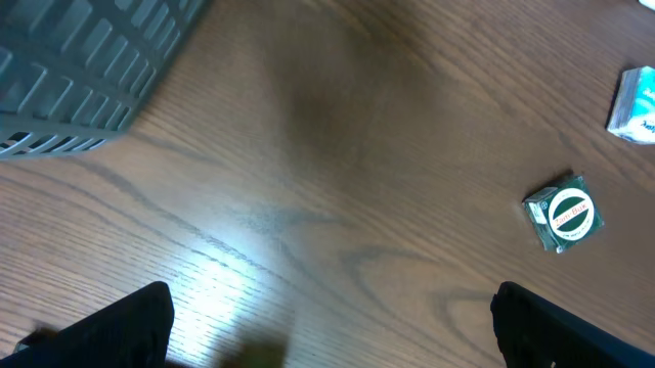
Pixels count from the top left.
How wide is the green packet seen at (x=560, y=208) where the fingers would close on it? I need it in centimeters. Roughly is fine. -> around 7 cm
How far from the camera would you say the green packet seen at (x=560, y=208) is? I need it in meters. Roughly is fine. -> around 0.35 m
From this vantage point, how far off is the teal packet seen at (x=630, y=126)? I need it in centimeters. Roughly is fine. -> around 36 cm
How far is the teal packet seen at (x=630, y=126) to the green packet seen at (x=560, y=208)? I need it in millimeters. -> around 121 mm
